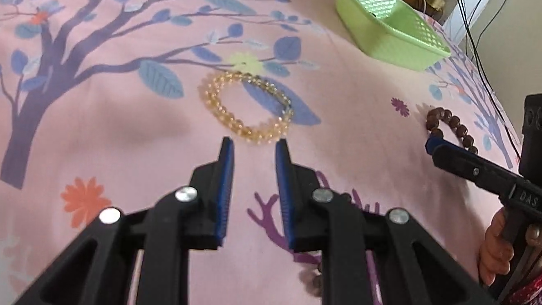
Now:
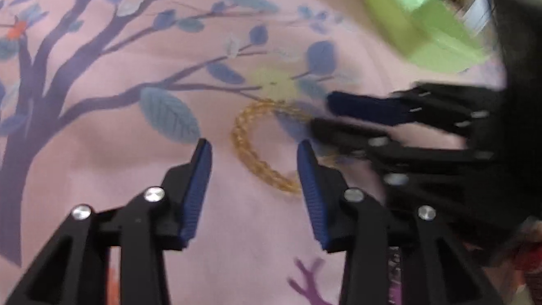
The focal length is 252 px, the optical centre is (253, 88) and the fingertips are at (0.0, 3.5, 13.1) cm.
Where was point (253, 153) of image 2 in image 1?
[223, 107]
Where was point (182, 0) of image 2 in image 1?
[176, 3]
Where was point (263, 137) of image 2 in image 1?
[231, 98]
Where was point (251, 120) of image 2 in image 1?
[223, 86]
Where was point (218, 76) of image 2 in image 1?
[201, 56]
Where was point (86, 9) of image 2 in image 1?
[98, 5]
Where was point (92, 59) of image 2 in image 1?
[103, 40]
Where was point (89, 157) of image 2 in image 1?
[95, 104]
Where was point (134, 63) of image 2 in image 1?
[136, 44]
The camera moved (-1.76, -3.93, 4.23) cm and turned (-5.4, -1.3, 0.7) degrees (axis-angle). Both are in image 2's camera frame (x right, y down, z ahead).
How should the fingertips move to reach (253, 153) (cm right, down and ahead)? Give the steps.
In image 1: (223, 107)
Lens distortion: small
Without the rotation = (223, 107) rotated by (5.4, 1.3, -0.7) degrees = (229, 84)
Disparity in y = 84 - 153 = -69 px
Pixels from centre = 84 - 88 = -4 px
Depth = (focal length * move down - pixels from centre * move ahead) / disparity = (252 * (-3.93) - (-4) * 4.23) / (-69) = (-990.36 - (-16.92)) / (-69) = -973.44 / (-69) = 14.1 cm
Right of the camera = (x - centre x) * depth / focal length = (253 - 253) * 14.1 / 252 = 0.0 cm
Down from the camera = (y - centre y) * depth / focal length = (153 - 88) * 14.1 / 252 = 3.6 cm
From the fingertips = (right, down, depth) - fingertips = (0.0, 3.6, 14.1) - (0.0, 3.5, 13.1) = (0.0, 0.1, 1.0) cm
Between the fingers? maybe
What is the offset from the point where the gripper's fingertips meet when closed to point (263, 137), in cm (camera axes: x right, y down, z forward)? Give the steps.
In image 1: (231, 98)
Lens distortion: small
Without the rotation = (231, 98) rotated by (5.4, 1.3, -0.7) degrees = (237, 74)
Disparity in y = 74 - 137 = -63 px
Pixels from centre = 74 - 88 = -14 px
Depth = (focal length * move down - pixels from centre * move ahead) / disparity = (252 * (-3.93) - (-14) * 4.23) / (-63) = (-990.36 - (-59.22)) / (-63) = -931.14 / (-63) = 14.8 cm
Right of the camera = (x - centre x) * depth / focal length = (263 - 253) * 14.8 / 252 = 0.6 cm
Down from the camera = (y - centre y) * depth / focal length = (137 - 88) * 14.8 / 252 = 2.9 cm
From the fingertips = (right, down, depth) - fingertips = (0.6, 2.9, 14.8) - (0.0, 3.5, 13.1) = (0.6, -0.6, 1.7) cm
Between the fingers? no
